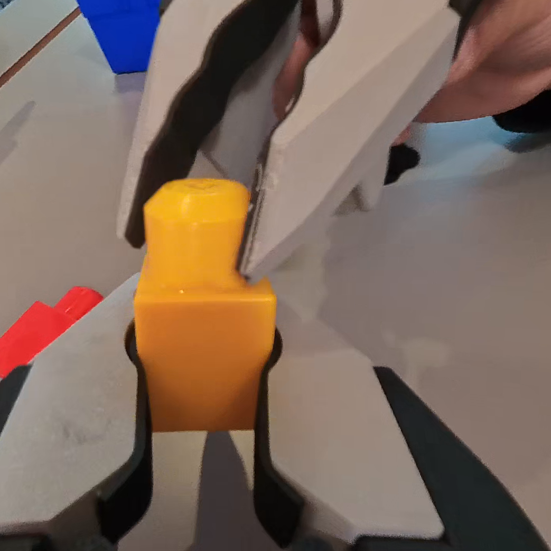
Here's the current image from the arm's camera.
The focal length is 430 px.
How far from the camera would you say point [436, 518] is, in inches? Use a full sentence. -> The camera sees point [436, 518] at a depth of 2.6 inches.
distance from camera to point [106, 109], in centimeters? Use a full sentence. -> Relative to the camera, point [106, 109] sits at a depth of 37.0 centimeters.
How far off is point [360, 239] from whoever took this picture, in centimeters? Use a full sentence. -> In camera coordinates, point [360, 239] has a depth of 23.8 centimeters.
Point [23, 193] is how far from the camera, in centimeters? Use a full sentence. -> Point [23, 193] appears at a camera distance of 30.4 centimeters.
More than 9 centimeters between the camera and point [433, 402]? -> Yes
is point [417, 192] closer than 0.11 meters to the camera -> No
